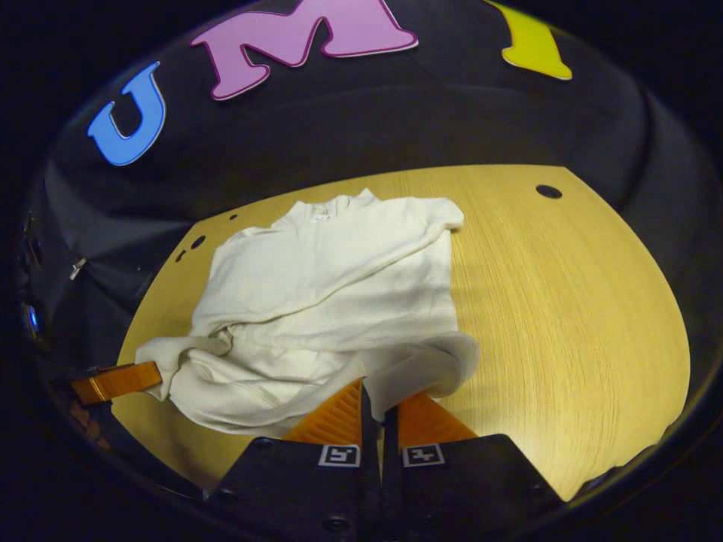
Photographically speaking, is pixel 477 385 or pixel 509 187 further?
pixel 509 187

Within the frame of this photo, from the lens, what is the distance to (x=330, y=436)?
0.076m

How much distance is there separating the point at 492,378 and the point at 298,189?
590 mm

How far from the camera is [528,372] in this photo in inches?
6.90

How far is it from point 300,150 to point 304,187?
12.2 cm

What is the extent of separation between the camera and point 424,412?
0.308 ft

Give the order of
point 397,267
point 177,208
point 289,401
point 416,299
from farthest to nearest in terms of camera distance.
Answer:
point 177,208, point 397,267, point 416,299, point 289,401

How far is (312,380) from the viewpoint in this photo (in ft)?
0.722

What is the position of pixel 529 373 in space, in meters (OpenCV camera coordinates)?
(0.162, 0.113, 0.173)

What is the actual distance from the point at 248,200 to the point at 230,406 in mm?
581

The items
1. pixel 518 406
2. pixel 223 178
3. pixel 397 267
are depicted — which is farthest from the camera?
pixel 223 178

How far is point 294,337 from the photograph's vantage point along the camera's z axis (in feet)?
0.840

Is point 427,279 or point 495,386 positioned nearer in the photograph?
point 495,386

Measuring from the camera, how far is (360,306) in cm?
26.8

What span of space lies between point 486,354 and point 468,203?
29.6 centimetres

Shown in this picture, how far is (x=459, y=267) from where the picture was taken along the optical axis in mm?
291

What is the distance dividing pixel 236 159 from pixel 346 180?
0.274 m

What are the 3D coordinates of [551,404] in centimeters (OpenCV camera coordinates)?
(17.8, 14.3, 14.1)

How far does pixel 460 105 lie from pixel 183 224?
87.0 cm

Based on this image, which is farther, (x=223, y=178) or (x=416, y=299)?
(x=223, y=178)

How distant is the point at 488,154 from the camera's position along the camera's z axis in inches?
17.06

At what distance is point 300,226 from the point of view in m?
0.433

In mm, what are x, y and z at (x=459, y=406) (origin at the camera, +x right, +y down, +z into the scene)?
(89, 141, 176)
